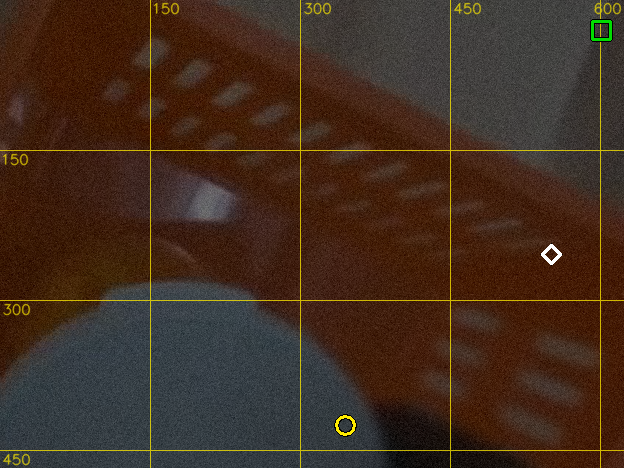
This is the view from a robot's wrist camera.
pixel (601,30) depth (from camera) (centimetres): 21.9
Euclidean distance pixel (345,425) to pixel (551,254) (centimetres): 7.6
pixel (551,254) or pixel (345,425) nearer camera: pixel (345,425)
